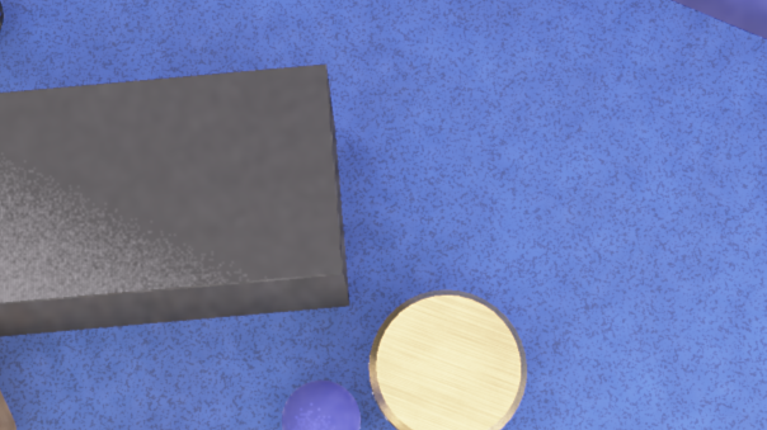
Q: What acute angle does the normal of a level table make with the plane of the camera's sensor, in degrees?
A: 73 deg
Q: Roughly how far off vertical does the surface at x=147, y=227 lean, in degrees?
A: 90 deg
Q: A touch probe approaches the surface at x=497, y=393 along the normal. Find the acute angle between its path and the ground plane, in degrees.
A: 90 deg
